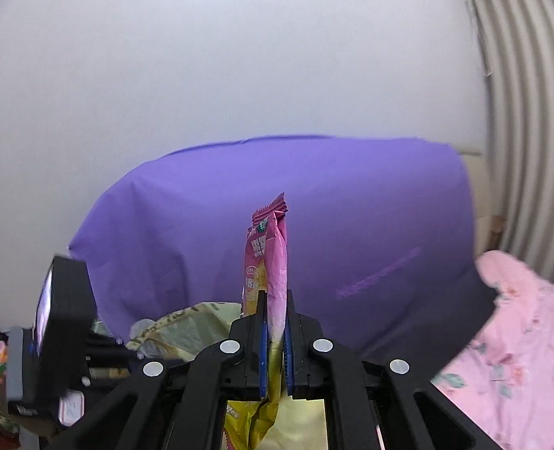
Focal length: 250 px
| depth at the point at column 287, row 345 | 79 millimetres. |
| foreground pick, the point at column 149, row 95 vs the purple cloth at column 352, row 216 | The point at column 149, row 95. |
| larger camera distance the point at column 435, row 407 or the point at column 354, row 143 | The point at column 354, row 143. |
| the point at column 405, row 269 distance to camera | 532 millimetres. |
